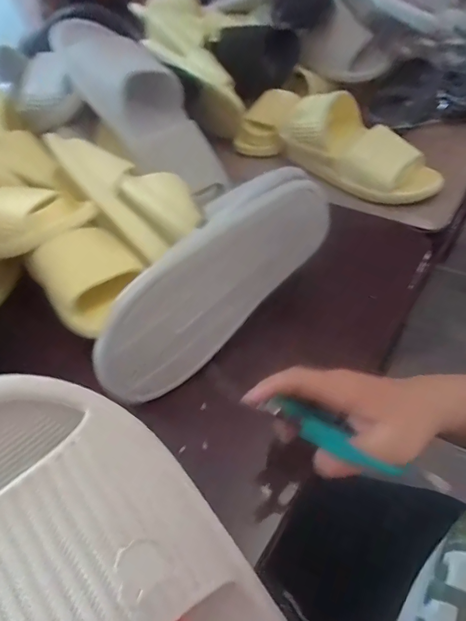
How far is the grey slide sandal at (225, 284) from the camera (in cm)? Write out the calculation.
Endpoints: (310, 179), (103, 390)
Physical span ≈ 31.5 cm
Apparent span = √((310 - 103)² + (390 - 179)²) = 296 px
Focal length ≈ 380 px
Depth = focal length × physical span / apparent span = 380 × 31.5 / 296 = 40.4 cm
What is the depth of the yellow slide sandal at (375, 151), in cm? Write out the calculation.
Endpoints: (302, 97), (425, 200)
Physical span ≈ 24.5 cm
Apparent span = √((425 - 302)² + (200 - 97)²) = 160 px
Depth = focal length × physical span / apparent span = 380 × 24.5 / 160 = 58.2 cm
